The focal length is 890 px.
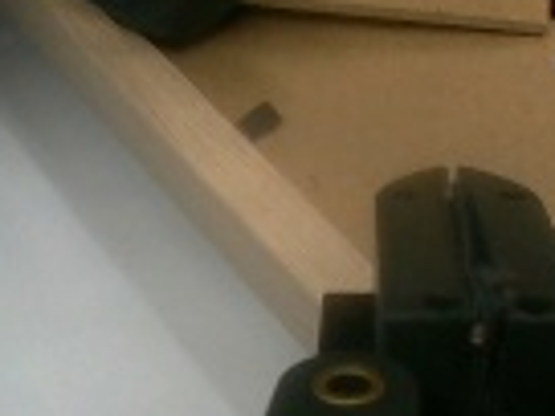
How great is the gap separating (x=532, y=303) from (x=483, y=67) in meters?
0.073

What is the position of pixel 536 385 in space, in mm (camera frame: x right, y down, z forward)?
(22, 15, 72)

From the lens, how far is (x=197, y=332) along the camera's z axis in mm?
147

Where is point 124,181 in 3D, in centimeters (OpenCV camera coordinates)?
(-2.7, -0.5, 16.6)

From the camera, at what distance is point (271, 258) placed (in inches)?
4.76

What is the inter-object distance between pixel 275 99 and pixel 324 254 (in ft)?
0.100

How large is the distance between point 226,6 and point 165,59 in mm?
13

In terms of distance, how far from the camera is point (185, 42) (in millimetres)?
145

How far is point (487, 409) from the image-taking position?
74 mm

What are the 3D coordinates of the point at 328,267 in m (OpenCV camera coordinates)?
(0.007, 0.008, 0.116)

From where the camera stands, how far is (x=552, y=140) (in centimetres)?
12.9

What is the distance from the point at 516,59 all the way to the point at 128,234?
7.3 cm

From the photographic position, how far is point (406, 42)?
142 mm

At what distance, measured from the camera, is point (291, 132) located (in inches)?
5.27

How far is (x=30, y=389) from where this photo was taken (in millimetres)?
145

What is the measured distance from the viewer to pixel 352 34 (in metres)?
0.144

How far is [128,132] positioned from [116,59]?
0.052 ft

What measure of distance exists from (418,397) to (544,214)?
0.089ft
